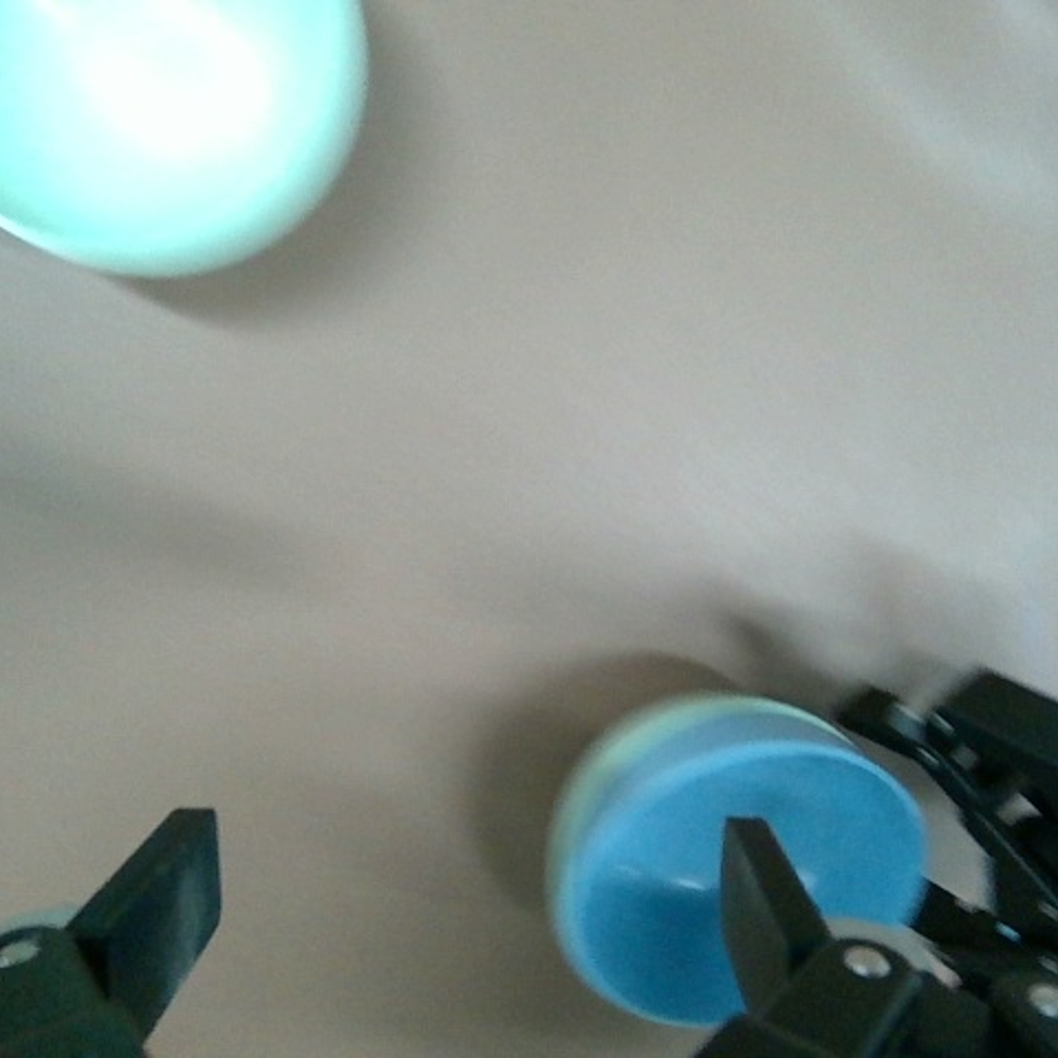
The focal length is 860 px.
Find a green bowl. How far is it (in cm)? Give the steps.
Location: (574, 821)
Opposite edges: (555, 933), (876, 763)
Size in the image = √((876 − 555)² + (933 − 763)²) = 363 px
Physical size ≈ 11.8 cm
Distance from the camera = focal length × physical size / size in the image = 860 × 11.8 / 363 = 28.0 cm
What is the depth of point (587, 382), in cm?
33.7
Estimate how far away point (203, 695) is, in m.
0.332
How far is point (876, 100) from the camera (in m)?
0.336
